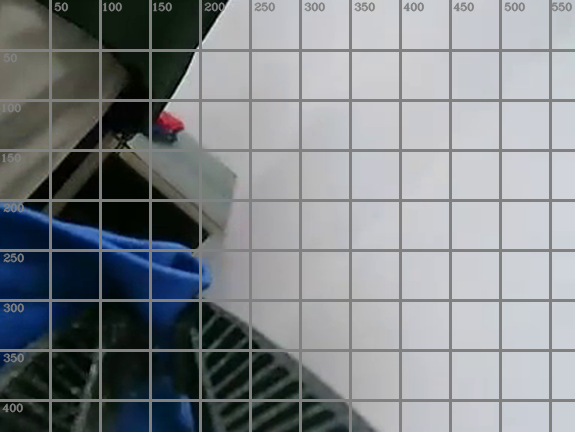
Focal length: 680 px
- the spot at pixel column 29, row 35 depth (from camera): 21 in
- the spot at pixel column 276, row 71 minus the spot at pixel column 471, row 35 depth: 7 in
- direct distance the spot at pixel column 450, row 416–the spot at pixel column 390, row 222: 12 in
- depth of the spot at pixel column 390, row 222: 39 in
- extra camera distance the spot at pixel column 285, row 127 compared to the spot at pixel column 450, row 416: 16 in
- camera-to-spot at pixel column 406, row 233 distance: 37 in
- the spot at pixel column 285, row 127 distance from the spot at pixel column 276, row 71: 5 in
